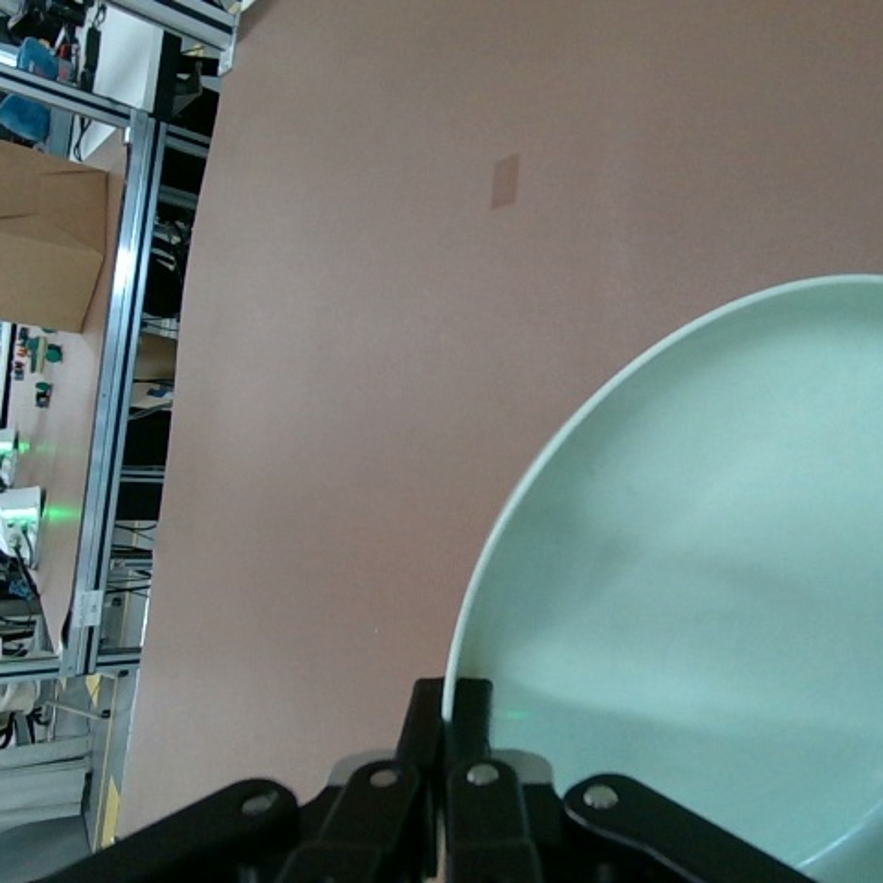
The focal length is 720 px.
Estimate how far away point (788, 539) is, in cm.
17.7
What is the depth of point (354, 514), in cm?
52.4
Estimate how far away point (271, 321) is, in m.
0.688
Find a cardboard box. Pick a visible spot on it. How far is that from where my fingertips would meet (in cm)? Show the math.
Where the fingertips would meet: pixel (454, 719), depth ~ 16.4 cm
Cardboard box: pixel (24, 249), depth ~ 146.4 cm
Ahead = object depth - fingertip depth = 146.4 - 16.4 = 130.0 cm
Right of the fingertips ~ -97.2 cm
Down from the fingertips ~ -47.7 cm
Distance = sqrt(ahead**2 + right**2 + down**2) = sqrt(130.0**2 + (-97.2)**2 + (-47.7)**2) = 169.2 cm
